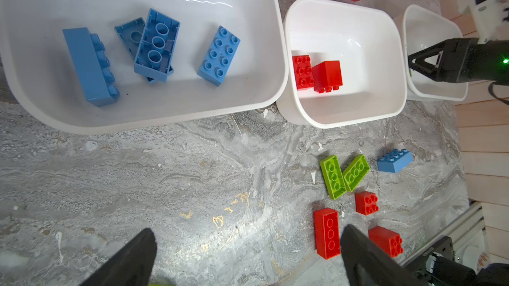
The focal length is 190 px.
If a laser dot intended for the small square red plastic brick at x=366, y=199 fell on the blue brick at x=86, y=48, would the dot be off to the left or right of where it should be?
left

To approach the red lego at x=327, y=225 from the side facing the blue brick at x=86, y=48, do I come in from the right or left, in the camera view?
left

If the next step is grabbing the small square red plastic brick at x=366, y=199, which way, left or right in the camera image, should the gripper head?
right

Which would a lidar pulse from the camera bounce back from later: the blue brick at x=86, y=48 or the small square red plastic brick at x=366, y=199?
the small square red plastic brick

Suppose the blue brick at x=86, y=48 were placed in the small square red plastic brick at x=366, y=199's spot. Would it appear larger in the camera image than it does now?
no

